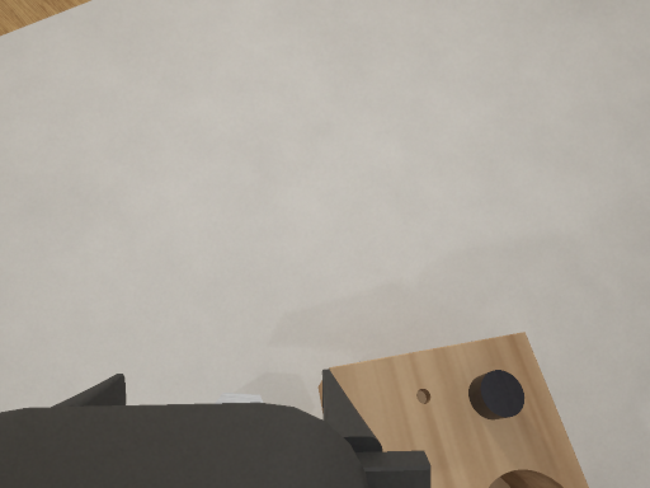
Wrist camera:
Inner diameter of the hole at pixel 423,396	0.5 centimeters
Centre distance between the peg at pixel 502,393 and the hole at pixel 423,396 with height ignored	2.3 centimeters
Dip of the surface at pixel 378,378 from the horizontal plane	0°
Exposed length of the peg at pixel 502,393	1.0 centimeters
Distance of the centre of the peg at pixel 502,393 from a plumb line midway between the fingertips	9.1 centimeters
